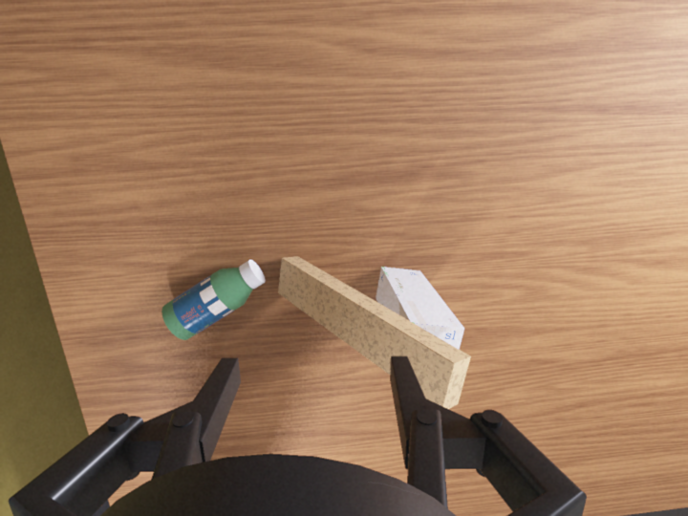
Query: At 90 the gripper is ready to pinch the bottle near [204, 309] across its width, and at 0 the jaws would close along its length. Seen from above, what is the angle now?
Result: About 31 deg.
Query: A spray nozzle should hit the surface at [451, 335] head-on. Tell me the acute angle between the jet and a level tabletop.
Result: About 90 deg.
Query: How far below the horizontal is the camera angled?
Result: About 71 deg.
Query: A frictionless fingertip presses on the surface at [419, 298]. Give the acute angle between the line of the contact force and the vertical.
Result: About 90 deg.
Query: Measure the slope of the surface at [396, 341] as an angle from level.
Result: About 56 deg.
